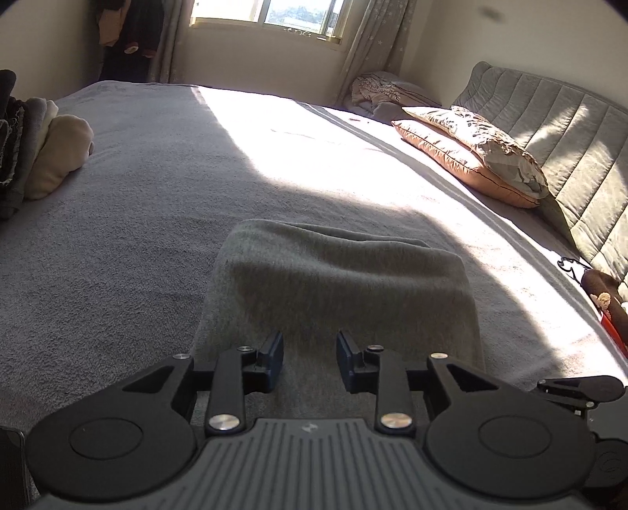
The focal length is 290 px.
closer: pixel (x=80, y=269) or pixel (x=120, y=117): Pixel (x=80, y=269).
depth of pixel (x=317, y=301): 186 mm.
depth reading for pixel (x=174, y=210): 326 mm.
